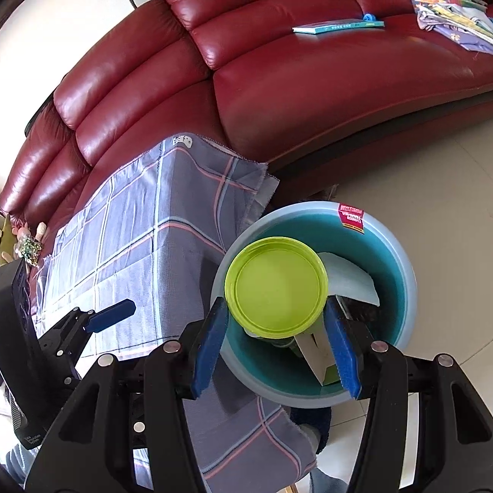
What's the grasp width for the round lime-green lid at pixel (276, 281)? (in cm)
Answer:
5.6
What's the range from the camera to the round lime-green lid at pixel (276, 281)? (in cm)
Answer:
12.9
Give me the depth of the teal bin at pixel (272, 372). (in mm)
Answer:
259
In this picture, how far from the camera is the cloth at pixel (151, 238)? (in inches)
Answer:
11.2
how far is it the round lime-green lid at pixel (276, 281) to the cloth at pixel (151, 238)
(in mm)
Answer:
230
